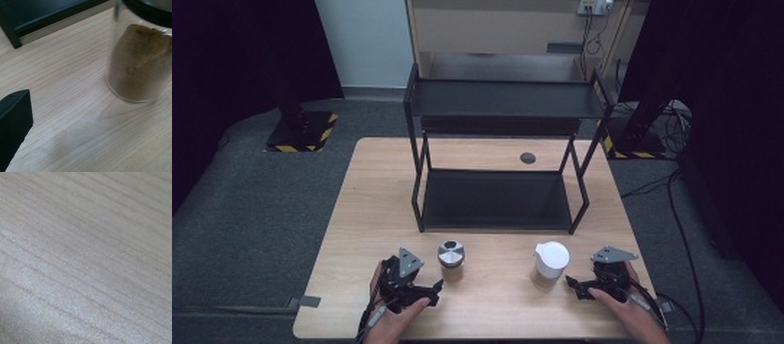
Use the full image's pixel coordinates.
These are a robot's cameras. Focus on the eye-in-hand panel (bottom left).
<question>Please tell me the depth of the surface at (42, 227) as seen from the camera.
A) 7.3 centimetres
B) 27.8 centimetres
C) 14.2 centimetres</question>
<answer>C) 14.2 centimetres</answer>
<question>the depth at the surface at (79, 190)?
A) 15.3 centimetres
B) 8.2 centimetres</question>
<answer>A) 15.3 centimetres</answer>
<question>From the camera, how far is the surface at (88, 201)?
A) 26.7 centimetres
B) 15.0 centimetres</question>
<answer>B) 15.0 centimetres</answer>
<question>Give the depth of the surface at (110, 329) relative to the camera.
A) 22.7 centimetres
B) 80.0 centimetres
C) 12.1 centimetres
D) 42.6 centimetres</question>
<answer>C) 12.1 centimetres</answer>
